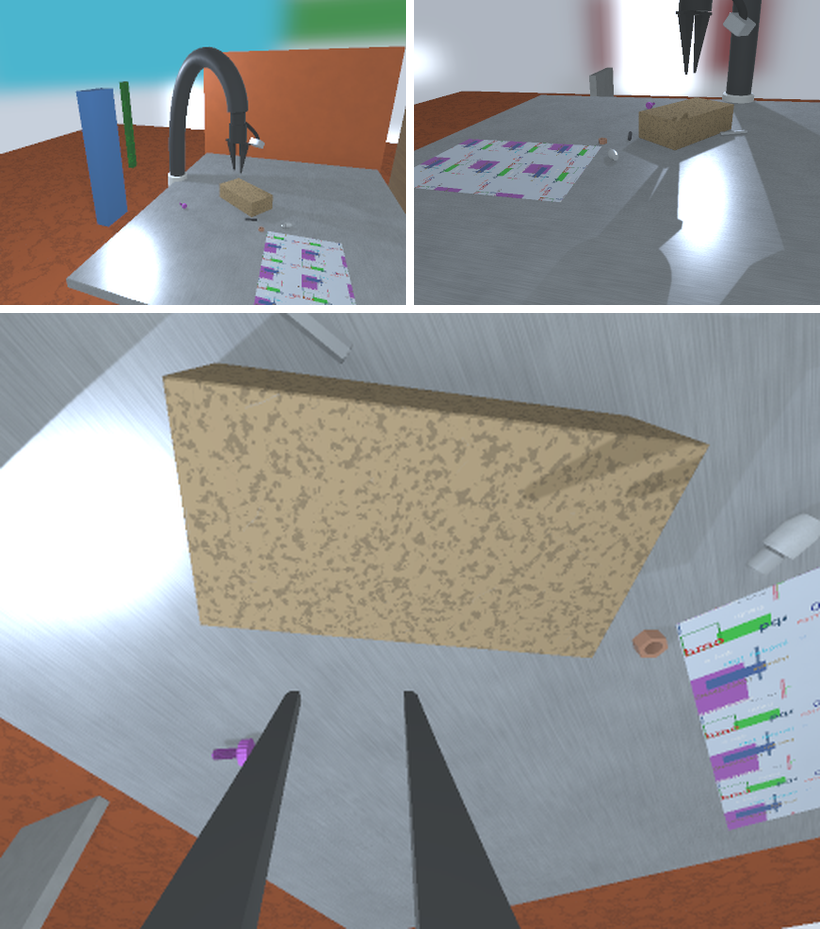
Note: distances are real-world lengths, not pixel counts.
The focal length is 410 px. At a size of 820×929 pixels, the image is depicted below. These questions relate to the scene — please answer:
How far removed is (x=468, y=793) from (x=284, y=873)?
0.235 metres

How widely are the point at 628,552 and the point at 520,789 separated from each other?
0.879 feet

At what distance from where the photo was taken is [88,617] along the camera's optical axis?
231 mm

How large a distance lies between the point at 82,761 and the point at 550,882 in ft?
1.604

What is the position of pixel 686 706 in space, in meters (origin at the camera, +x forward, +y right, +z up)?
(0.321, 0.197, -0.059)

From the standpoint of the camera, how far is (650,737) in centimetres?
34.1

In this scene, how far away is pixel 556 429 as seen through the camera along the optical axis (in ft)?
0.454

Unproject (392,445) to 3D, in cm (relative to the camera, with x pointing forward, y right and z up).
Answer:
(13.6, -0.7, 6.1)

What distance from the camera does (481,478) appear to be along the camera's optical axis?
146 millimetres

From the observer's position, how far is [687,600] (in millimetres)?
261

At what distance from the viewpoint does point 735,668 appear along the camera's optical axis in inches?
11.82

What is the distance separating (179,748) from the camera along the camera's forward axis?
12.17 inches

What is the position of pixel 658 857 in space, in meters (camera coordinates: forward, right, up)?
(0.470, 0.255, -0.245)

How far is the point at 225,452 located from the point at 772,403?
23.9 cm

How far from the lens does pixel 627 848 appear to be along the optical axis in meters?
0.454

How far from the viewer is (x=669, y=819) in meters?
0.421
